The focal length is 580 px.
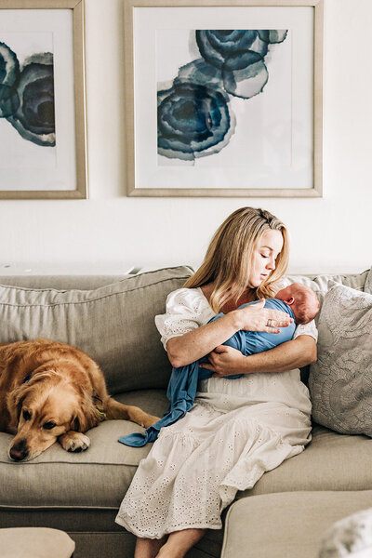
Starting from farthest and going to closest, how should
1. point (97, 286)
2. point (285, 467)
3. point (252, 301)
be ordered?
point (97, 286) > point (252, 301) > point (285, 467)

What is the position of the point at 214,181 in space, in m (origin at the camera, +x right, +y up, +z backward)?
(0.13, 0.45, -2.70)

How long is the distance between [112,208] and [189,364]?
3.70 feet

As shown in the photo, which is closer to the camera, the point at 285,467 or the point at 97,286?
the point at 285,467

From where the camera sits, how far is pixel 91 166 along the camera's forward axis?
8.98 ft

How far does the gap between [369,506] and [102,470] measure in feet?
2.44

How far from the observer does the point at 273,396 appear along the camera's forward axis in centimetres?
181

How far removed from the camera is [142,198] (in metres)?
2.73

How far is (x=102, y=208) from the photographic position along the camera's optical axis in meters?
2.75

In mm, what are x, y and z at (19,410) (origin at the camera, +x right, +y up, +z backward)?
(-518, -408, -1804)

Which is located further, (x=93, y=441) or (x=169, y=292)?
(x=169, y=292)

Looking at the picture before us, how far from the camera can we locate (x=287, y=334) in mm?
1867

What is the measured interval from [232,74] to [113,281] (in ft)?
3.63

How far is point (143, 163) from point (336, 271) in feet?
3.29

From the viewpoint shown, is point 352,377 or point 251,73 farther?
point 251,73

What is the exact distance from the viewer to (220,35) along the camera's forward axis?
263 centimetres

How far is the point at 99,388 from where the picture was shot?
2.05 meters

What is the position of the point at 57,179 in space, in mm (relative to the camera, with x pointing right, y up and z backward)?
(-605, 470, -2732)

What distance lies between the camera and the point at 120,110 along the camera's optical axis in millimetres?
2711

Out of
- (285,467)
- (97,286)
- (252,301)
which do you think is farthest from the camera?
(97,286)

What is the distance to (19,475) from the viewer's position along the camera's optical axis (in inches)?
64.3

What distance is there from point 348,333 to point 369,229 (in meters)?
1.03

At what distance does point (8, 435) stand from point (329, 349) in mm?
1064
